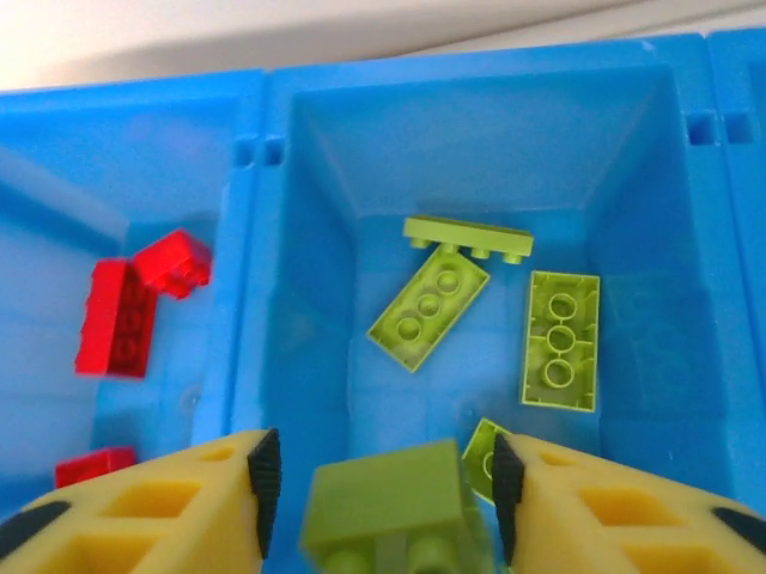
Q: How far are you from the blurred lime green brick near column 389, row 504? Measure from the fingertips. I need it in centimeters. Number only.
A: 0.9
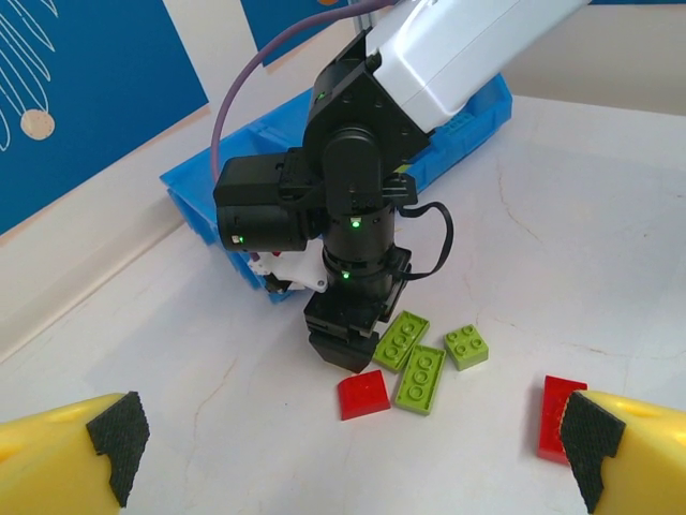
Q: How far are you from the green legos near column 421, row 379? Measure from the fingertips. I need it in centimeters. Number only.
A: 32.1
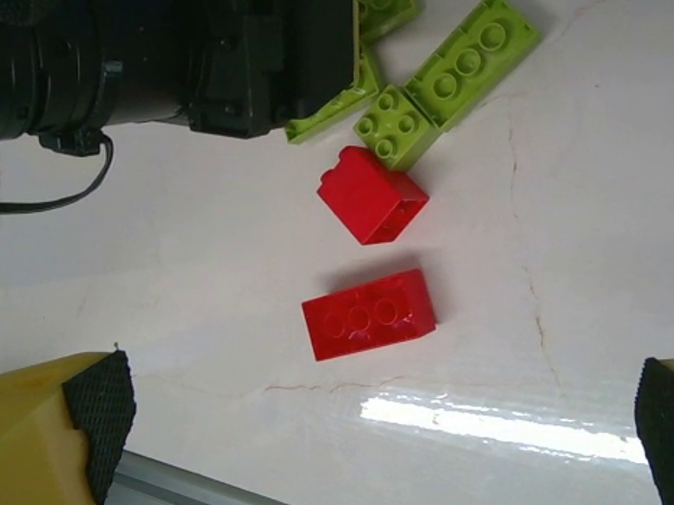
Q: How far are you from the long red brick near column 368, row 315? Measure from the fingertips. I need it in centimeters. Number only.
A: 19.2
